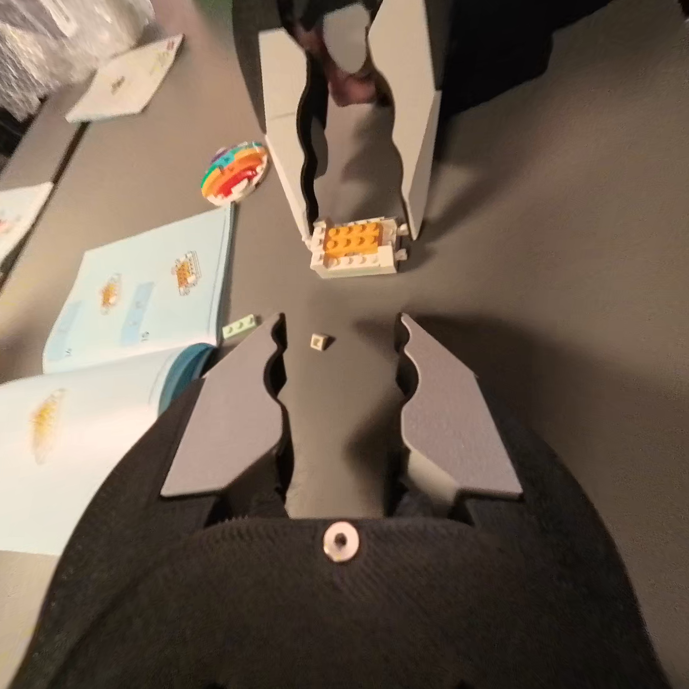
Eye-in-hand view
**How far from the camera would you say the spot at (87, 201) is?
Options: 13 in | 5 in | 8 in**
13 in

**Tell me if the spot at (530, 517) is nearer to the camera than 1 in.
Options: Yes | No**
No

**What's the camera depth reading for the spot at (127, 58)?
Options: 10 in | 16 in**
16 in

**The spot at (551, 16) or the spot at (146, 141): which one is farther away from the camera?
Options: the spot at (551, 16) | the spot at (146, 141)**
the spot at (146, 141)

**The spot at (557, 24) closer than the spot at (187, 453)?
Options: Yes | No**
No

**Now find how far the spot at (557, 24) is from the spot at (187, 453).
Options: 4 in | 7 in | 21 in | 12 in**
12 in

